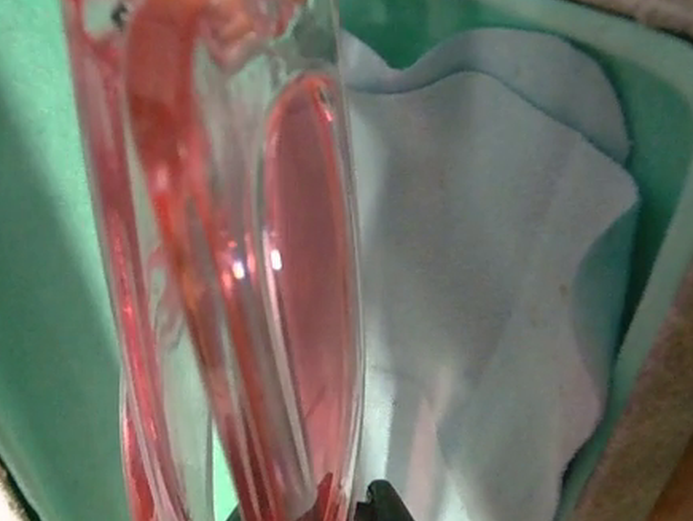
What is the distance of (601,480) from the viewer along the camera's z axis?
0.069 meters

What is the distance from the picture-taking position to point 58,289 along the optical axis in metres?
0.101

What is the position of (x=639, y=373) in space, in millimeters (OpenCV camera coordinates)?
(27, 11, 59)

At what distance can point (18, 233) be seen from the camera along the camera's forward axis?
9.2 centimetres

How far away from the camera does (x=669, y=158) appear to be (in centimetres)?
5.8

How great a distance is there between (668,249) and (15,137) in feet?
0.275

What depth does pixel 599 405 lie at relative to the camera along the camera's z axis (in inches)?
2.58

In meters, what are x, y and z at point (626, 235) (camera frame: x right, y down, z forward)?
(0.028, -0.002, 0.063)

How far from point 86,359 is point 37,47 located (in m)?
0.054

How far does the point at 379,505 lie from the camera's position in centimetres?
8.2

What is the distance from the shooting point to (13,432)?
9.7cm

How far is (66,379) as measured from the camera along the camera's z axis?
106mm

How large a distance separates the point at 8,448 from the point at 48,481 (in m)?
0.014

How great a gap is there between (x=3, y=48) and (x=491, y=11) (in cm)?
6.3

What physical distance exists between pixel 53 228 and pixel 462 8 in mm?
69

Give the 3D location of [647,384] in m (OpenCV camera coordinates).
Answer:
(0.028, 0.012, 0.059)

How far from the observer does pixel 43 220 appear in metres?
0.095
